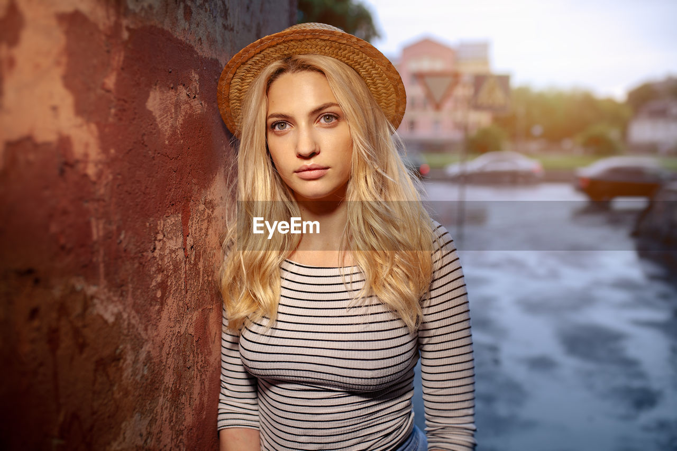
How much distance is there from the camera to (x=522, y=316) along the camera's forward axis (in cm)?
534

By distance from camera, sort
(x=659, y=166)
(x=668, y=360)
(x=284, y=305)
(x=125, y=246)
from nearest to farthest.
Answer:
(x=125, y=246), (x=284, y=305), (x=668, y=360), (x=659, y=166)

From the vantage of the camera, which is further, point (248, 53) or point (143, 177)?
point (248, 53)

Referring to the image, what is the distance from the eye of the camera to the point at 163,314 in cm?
118

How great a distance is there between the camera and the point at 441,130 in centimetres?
3900

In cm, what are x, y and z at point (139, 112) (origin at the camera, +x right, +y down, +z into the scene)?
(-45, -25, 101)

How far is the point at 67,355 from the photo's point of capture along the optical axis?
0.84 m

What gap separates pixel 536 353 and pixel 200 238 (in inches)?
157

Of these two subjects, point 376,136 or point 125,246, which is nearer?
point 125,246

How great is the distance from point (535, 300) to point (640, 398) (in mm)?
2252

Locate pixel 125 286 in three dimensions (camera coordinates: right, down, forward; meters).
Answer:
(-0.47, 0.13, 1.00)

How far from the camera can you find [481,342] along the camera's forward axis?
14.9 ft

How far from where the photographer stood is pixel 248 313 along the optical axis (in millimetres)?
1467

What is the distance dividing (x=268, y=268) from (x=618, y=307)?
18.6 ft

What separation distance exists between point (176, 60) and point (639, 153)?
46.6 metres

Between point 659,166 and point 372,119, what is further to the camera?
point 659,166

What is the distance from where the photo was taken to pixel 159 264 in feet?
3.76

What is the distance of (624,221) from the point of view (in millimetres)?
11102

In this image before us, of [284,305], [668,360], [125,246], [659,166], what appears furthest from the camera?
[659,166]

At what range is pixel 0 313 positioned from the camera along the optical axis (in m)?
0.71

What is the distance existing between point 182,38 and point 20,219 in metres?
0.70

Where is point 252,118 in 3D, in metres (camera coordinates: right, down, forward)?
(-0.29, -0.35, 1.49)

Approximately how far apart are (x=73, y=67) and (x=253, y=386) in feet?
3.77
